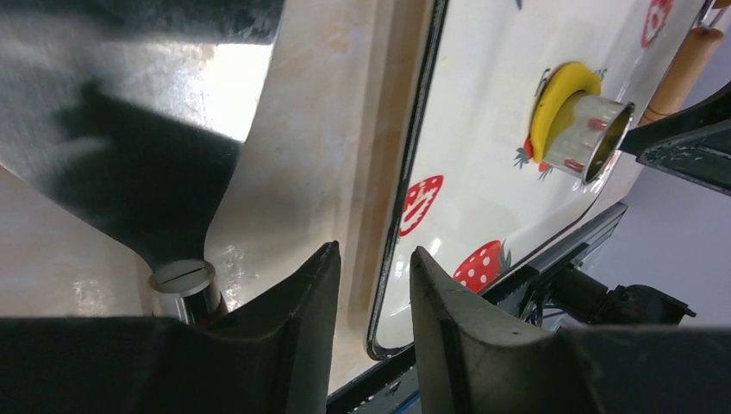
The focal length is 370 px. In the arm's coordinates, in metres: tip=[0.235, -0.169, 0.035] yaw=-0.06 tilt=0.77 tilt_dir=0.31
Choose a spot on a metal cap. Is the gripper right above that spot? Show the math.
Metal cap: pixel (184, 285)
Spot straight below the gripper: (339, 230)
Error right in the picture: about -0.064 m
Error up in the picture: about 0.020 m, ignoring height (the point only appears below the landing spot because of the viewpoint)
Picture right, in the arm's axes = (cos(yaw), sin(yaw)) = (cos(-0.06), sin(-0.06)) = (0.998, -0.060)
Picture up, in the arm's axes = (-sin(yaw), cos(yaw)) = (0.060, 0.998)
Move = error right * picture right + error up * picture up = -0.064 * (0.998, -0.060) + 0.020 * (0.060, 0.998) = (-0.063, 0.024) m
Goal = tip + move = (0.235, -0.169) + (-0.063, 0.024) = (0.172, -0.145) m
Distance to move = sqrt((-0.063)^2 + 0.024^2) = 0.067 m
Lined up (within 0.02 m)? 0.067 >= 0.02, so no
